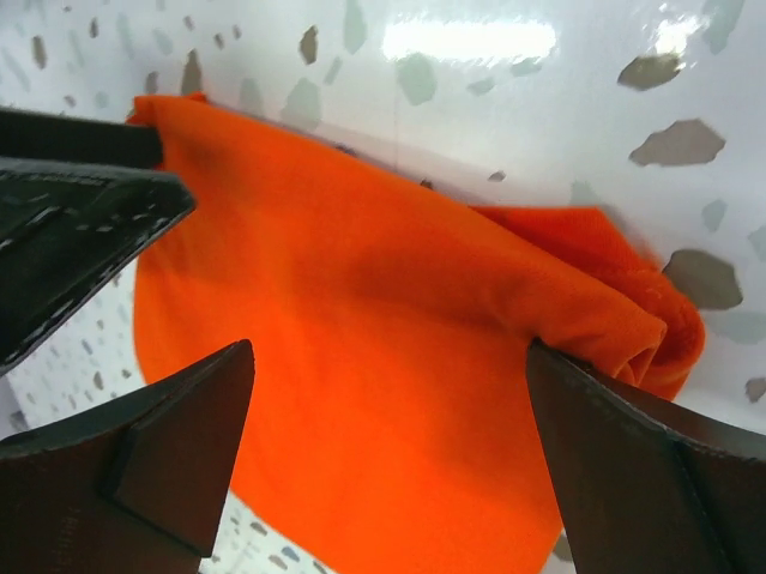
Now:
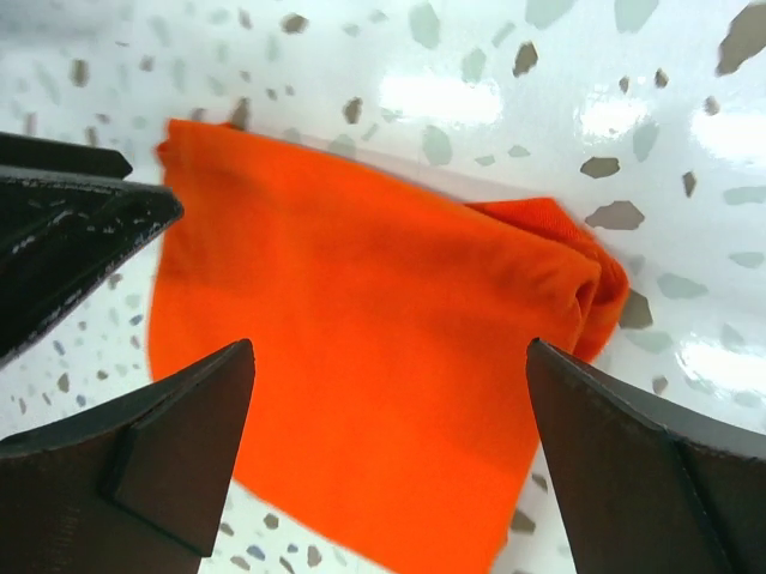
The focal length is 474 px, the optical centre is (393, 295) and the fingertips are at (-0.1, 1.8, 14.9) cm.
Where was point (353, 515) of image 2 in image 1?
[357, 539]
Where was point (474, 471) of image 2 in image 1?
[495, 501]
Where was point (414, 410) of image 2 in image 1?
[418, 425]
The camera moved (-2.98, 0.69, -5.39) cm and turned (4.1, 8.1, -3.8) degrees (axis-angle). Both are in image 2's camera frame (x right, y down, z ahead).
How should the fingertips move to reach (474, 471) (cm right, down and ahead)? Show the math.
Match in image 1: (495, 501)
Lens distortion: small
Without the rotation = (495, 501) rotated by (-4.1, -8.1, 3.8) degrees = (414, 543)
Shift in y = 543 - 471 = 72 px
Pixels from centre = 543 - 295 = 248 px
Depth = (focal length * move down - pixels from centre * move ahead) / shift = (474 * 0.69 - 248 * (-5.39)) / 72 = (327.06 - (-1336.72)) / 72 = 1663.78 / 72 = 23.1 cm
Right of the camera = (x - centre x) * depth / focal length = (474 - 393) * 23.1 / 474 = 3.9 cm
Down from the camera = (y - centre y) * depth / focal length = (471 - 295) * 23.1 / 474 = 8.6 cm
From the fingertips = (right, down, depth) - fingertips = (3.9, 8.6, 23.1) - (-0.1, 1.8, 14.9) = (4.0, 6.8, 8.2) cm
Between the fingers? no
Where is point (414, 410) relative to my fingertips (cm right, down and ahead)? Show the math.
Match in image 1: (418, 425)
Lens distortion: small
Without the rotation = (418, 425) rotated by (-4.1, -8.1, 3.8) degrees = (341, 462)
Shift in x = 341 - 414 = -73 px
Pixels from centre = 341 - 393 = -52 px
Depth = (focal length * move right - pixels from centre * move ahead) / shift = (474 * (-2.98) - (-52) * (-5.39)) / (-73) = (-1412.52 - 280.28) / (-73) = -1692.8 / (-73) = 23.2 cm
Right of the camera = (x - centre x) * depth / focal length = (414 - 393) * 23.2 / 474 = 1.0 cm
Down from the camera = (y - centre y) * depth / focal length = (410 - 295) * 23.2 / 474 = 5.6 cm
From the fingertips = (right, down, depth) - fingertips = (1.0, 5.6, 23.2) - (-0.1, 1.8, 14.9) = (1.1, 3.8, 8.3) cm
Between the fingers? no
